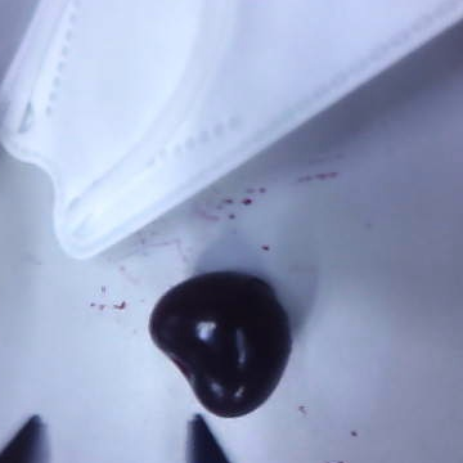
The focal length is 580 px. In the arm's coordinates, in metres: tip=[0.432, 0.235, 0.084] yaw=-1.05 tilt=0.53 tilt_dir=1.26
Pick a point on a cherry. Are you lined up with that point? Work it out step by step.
Cherry: at (223, 340)
Going straight down, the gripper lands at: (181, 350)
Offset right in the image ≈ 0.008 m
Offset up in the image ≈ 0.004 m
Image right, in the arm's axes = (cos(yaw), sin(yaw)) = (cos(-1.05), sin(-1.05)) = (0.498, -0.867)
Image up, in the arm's axes = (-sin(yaw), cos(yaw)) = (0.867, 0.498)
Move = offset right * image right + offset up * image up = 0.008 * (0.498, -0.867) + 0.004 * (0.867, 0.498) = (0.007, -0.005) m
New position = tip + move = (0.432, 0.235) + (0.007, -0.005) = (0.439, 0.230) m
Distance to move = sqrt(0.007^2 + (-0.005)^2) = 0.009 m
Lined up (within 0.02 m)? 0.009 < 0.02, so yes
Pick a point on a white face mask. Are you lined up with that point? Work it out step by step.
White face mask: at (268, 27)
Going straight down, the gripper lands at: (181, 350)
Offset right in the image ≈ 0.016 m
Offset up in the image ≈ 0.064 m
Image right, in the arm's axes = (cos(yaw), sin(yaw)) = (cos(-1.05), sin(-1.05)) = (0.498, -0.867)
Image up, in the arm's axes = (-sin(yaw), cos(yaw)) = (0.867, 0.498)
Move = offset right * image right + offset up * image up = 0.016 * (0.498, -0.867) + 0.064 * (0.867, 0.498) = (0.063, 0.018) m
New position = tip + move = (0.432, 0.235) + (0.063, 0.018) = (0.495, 0.253) m
Distance to move = sqrt(0.063^2 + 0.018^2) = 0.066 m
Lined up (within 0.02 m)? 0.066 >= 0.02, so no
